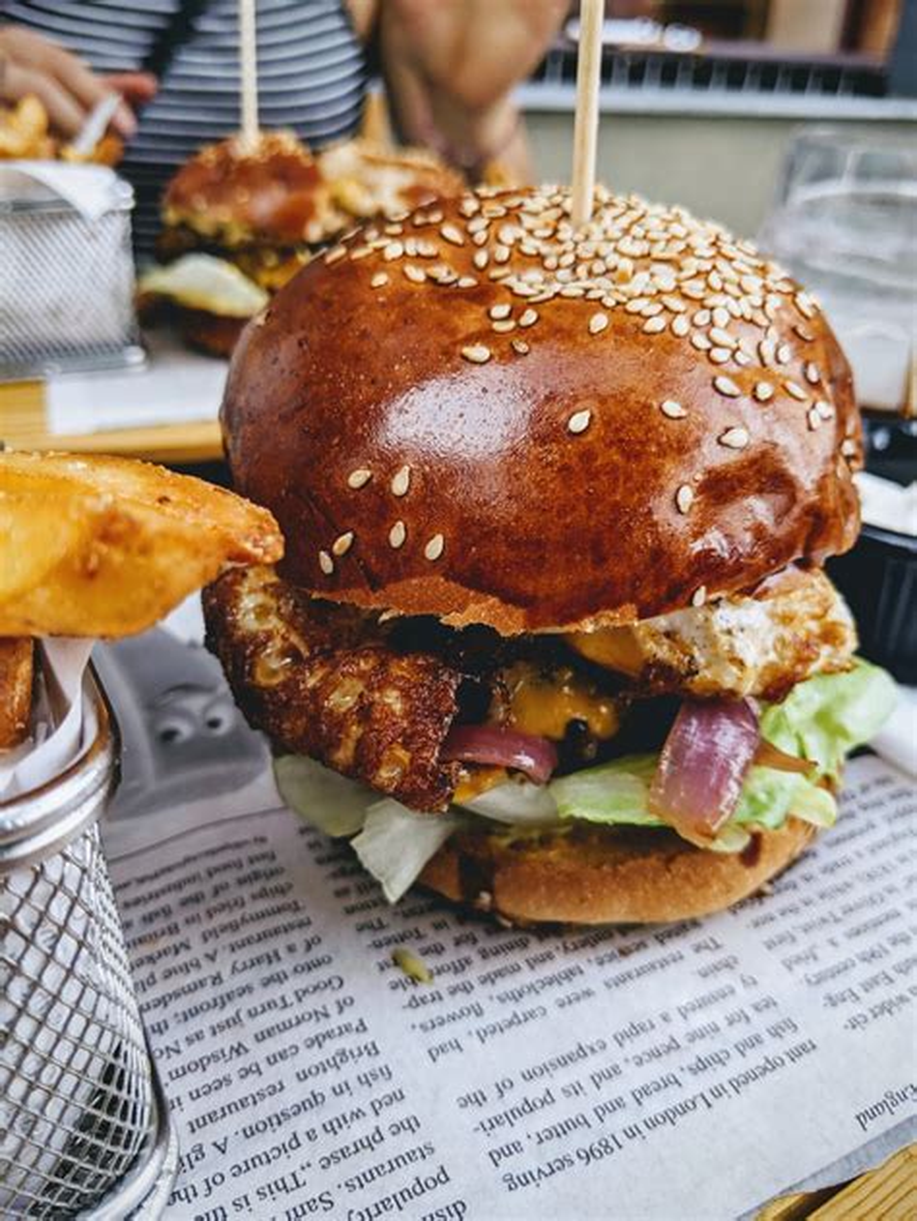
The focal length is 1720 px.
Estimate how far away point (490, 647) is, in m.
0.31
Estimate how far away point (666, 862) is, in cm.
30.8
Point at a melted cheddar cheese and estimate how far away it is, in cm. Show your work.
Pixel: (558, 703)
Opposite edges: (509, 691), (620, 718)
Size in the image = √((620 - 509)² + (718 - 691)²) = 114 px
Actual size ≈ 2.0 cm
Depth = focal length × actual size / size in the image = 1720 × 2.0 / 114 = 30.2 cm
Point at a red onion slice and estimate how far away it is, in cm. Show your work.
Pixel: (705, 767)
Opposite edges: (680, 834), (730, 701)
Size in the image = √((730 - 680)² + (834 - 701)²) = 142 px
Actual size ≈ 2.5 cm
Depth = focal length × actual size / size in the image = 1720 × 2.5 / 142 = 30.3 cm
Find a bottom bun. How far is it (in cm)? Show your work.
Pixel: (606, 873)
Opposite edges: (420, 877), (811, 838)
Size in the image = √((811 - 420)² + (877 - 838)²) = 393 px
Actual size ≈ 7.0 cm
Depth = focal length × actual size / size in the image = 1720 × 7.0 / 393 = 30.6 cm
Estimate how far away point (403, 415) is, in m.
0.29
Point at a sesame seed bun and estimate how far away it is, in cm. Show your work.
Pixel: (542, 415)
Opposite edges: (223, 409), (856, 420)
Size in the image = √((856 - 223)² + (420 - 409)²) = 633 px
Actual size ≈ 10.6 cm
Depth = focal length × actual size / size in the image = 1720 × 10.6 / 633 = 28.8 cm
